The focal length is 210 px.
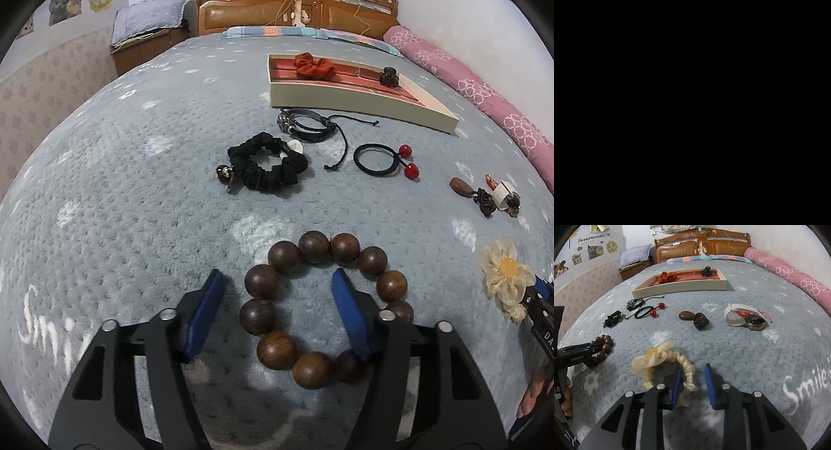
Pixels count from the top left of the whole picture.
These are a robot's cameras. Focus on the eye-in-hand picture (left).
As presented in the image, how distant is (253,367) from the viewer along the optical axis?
8.6cm

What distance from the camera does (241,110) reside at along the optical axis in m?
0.24

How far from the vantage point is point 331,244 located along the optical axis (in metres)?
0.13

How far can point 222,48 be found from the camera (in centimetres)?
64.1

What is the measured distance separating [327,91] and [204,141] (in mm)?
166

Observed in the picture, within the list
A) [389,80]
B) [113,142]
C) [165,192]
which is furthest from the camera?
[389,80]

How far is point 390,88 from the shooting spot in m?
0.36

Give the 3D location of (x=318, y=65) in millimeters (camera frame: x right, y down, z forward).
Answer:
(83, -307, 335)

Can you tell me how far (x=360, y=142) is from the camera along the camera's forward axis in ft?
0.69

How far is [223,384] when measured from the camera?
7.8 cm

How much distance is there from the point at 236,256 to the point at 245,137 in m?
0.13

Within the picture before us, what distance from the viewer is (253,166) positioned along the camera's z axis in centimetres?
15.8

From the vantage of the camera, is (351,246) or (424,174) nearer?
(351,246)

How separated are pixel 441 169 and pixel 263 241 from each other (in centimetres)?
22.8

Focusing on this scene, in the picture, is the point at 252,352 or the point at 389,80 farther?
the point at 389,80

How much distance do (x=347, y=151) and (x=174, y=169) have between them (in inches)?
6.52

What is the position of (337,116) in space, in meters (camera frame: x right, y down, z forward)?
(0.077, -0.132, 0.242)
